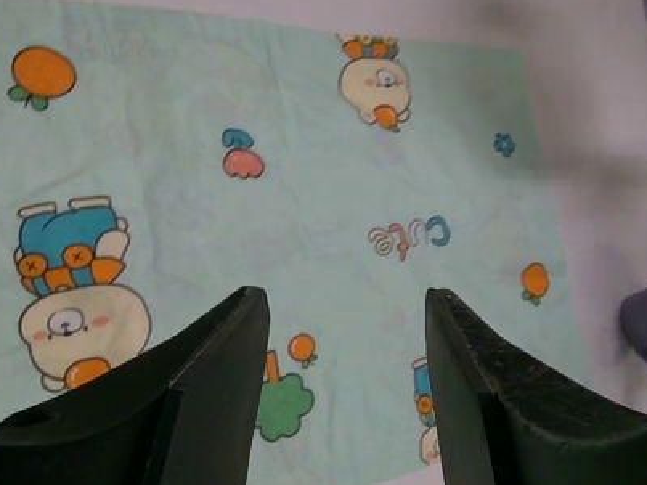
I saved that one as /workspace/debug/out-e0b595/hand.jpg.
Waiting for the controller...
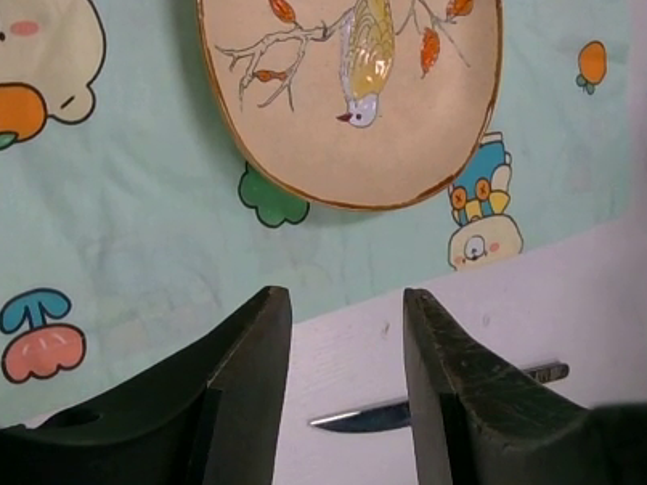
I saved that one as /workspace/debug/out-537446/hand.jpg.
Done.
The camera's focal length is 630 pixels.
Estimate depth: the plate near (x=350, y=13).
328 millimetres
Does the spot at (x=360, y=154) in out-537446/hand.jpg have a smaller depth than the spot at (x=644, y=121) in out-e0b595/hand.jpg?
yes
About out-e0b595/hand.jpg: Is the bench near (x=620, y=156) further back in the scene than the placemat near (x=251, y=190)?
yes
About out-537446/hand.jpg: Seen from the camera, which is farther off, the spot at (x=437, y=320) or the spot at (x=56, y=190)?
the spot at (x=56, y=190)
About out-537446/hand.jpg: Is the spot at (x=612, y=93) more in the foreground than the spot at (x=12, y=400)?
no
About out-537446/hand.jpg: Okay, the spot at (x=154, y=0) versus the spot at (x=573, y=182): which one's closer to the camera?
the spot at (x=154, y=0)
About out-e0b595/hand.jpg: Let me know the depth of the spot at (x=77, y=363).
379 millimetres
